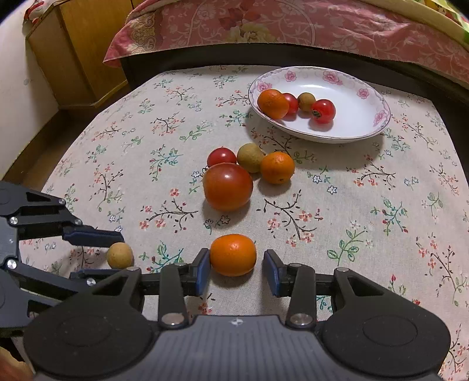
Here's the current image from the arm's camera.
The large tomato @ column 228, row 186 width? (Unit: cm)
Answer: 4.0 cm
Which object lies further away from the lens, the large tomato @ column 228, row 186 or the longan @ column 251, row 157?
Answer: The longan
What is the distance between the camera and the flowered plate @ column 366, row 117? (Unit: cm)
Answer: 22.4 cm
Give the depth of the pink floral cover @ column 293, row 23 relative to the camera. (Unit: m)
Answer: 0.260 m
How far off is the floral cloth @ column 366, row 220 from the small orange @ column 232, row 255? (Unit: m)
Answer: 0.121 m
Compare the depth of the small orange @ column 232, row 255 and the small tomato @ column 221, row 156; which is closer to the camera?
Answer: The small orange
